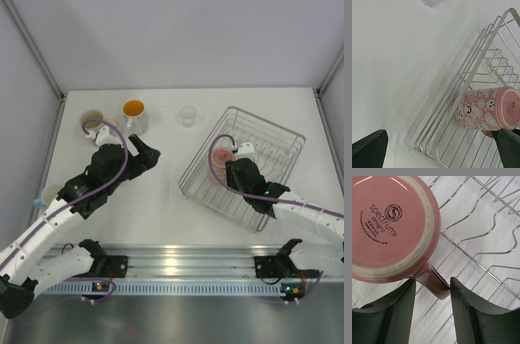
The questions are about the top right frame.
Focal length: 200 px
<question>Compared with the jaws, is the pink cup located at (488, 109) on the left or the right?</question>
<answer>right</answer>
<question>What left-right shift would put the TCP in line with the rack located at (478, 154)?</question>
<answer>96 mm to the right</answer>
<question>Forward distance along the approach axis, fingertips to the rack located at (478, 154)?</question>
<answer>159 mm</answer>
<question>Is the pink cup located at (488, 109) beyond where the jaws end up after a 75 mm advance along their pointing direction? Reply YES or NO.</question>
<answer>YES</answer>
